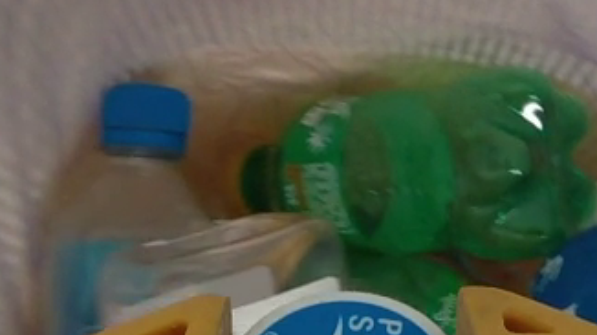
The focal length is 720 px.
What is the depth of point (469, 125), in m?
0.227
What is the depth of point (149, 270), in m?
0.199
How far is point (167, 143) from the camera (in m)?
0.235
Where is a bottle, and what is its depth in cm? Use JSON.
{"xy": [462, 167], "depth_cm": 22.6}
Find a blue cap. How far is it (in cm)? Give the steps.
Pixel: (145, 116)
Edge pixels: (101, 115), (188, 123)
Apparent size = sqrt((188 - 101)^2 + (123 - 115)^2) = 87 px
Physical size: about 2.8 cm
Distance from the camera = focal length * physical size / apparent size = 720 * 2.8 / 87 = 23.2 cm
